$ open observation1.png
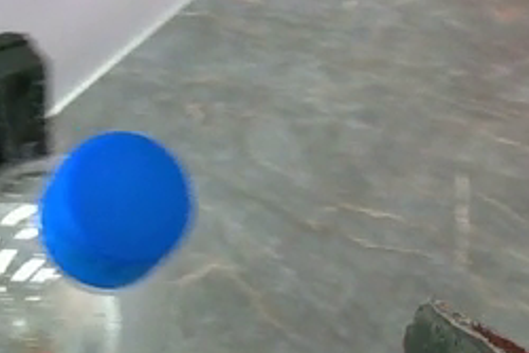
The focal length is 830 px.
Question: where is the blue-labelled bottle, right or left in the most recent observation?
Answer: Left.

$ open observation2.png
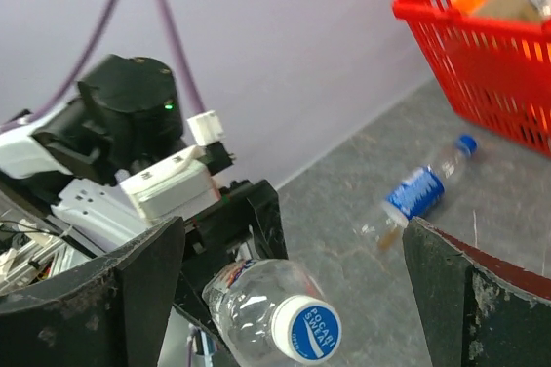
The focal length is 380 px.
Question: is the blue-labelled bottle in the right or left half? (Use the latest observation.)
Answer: Right.

